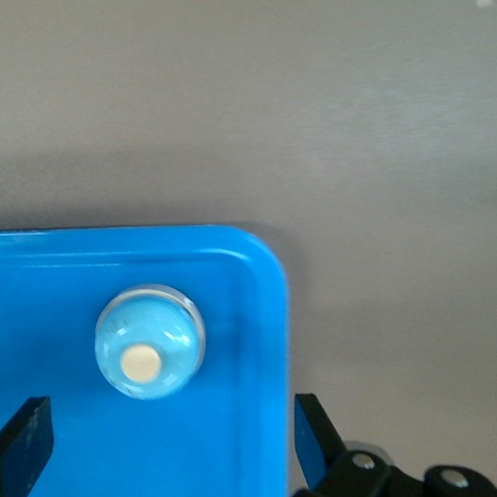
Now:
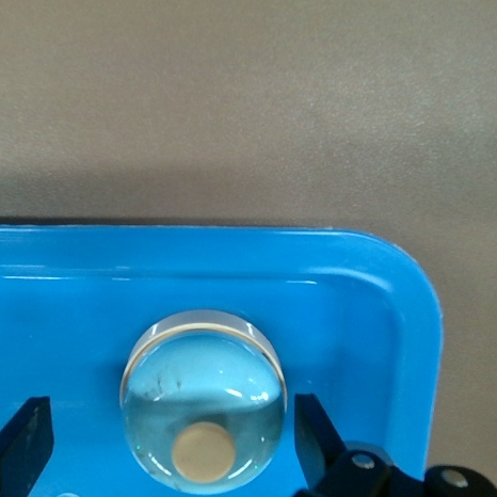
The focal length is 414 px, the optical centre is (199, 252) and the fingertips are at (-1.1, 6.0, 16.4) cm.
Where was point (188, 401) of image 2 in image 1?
[133, 334]
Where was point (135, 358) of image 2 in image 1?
[103, 315]
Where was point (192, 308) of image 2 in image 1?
[141, 282]
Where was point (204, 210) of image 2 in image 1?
[144, 218]
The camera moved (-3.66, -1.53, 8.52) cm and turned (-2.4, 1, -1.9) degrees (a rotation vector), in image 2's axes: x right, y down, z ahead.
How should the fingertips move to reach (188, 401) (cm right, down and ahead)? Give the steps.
Same point in image 1: (133, 334)
Lens distortion: small
Corrected for the turn = (133, 334) rotated by (2.4, -1, 1.9) degrees = (124, 314)
Parallax in y = 314 - 401 = -87 px
Pixels from centre = 314 - 252 = 62 px
Depth = (focal length * move down - pixels from centre * move ahead) / parallax = (414 * (-1.53) - 62 * 8.52) / (-87) = (-633.42 - 528.24) / (-87) = -1161.66 / (-87) = 13.4 cm
Right of the camera = (x - centre x) * depth / focal length = (188 - 199) * 13.4 / 414 = -0.4 cm
Down from the camera = (y - centre y) * depth / focal length = (401 - 252) * 13.4 / 414 = 4.8 cm
From the fingertips = (right, down, depth) - fingertips = (-0.4, 4.8, 13.4) - (-1.1, 6.0, 16.4) = (0.7, -1.2, -3.0) cm
If I closed now, would that point be between the fingertips? maybe
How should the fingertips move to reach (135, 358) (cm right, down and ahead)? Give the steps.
Same point in image 1: (103, 315)
Lens distortion: small
Corrected for the turn = (103, 315) rotated by (2.4, -1, 1.9) degrees = (94, 294)
Parallax in y = 294 - 358 = -64 px
Pixels from centre = 294 - 252 = 42 px
Depth = (focal length * move down - pixels from centre * move ahead) / parallax = (414 * (-1.53) - 42 * 8.52) / (-64) = (-633.42 - 357.84) / (-64) = -991.26 / (-64) = 15.5 cm
Right of the camera = (x - centre x) * depth / focal length = (135 - 199) * 15.5 / 414 = -2.4 cm
Down from the camera = (y - centre y) * depth / focal length = (358 - 252) * 15.5 / 414 = 4.0 cm
From the fingertips = (right, down, depth) - fingertips = (-2.4, 4.0, 15.5) - (-1.1, 6.0, 16.4) = (-1.3, -2.0, -0.9) cm
If I closed now, would that point be between the fingertips? no
